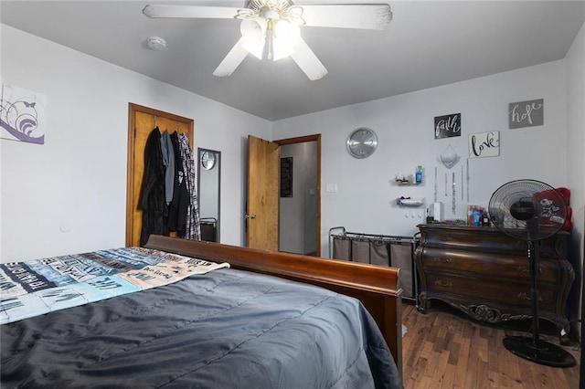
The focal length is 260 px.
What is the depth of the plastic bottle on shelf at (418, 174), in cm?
300.8
